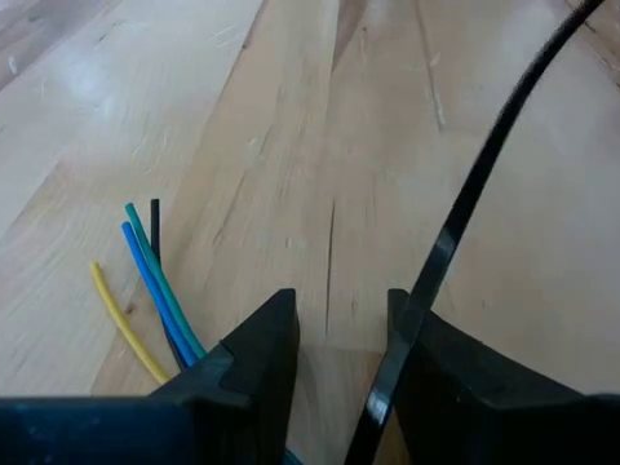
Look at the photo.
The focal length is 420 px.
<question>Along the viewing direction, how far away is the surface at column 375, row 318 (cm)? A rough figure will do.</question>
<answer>10</answer>
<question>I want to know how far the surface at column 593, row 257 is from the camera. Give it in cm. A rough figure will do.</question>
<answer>10</answer>
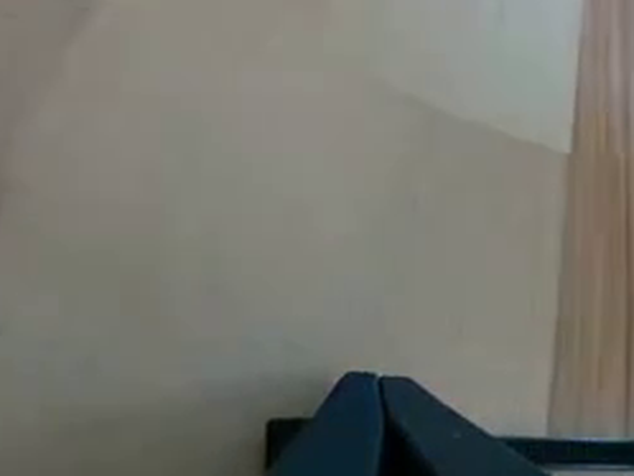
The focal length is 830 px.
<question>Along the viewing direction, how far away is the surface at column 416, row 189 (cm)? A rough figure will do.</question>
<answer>13</answer>
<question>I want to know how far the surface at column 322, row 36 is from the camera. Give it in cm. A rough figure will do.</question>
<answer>13</answer>
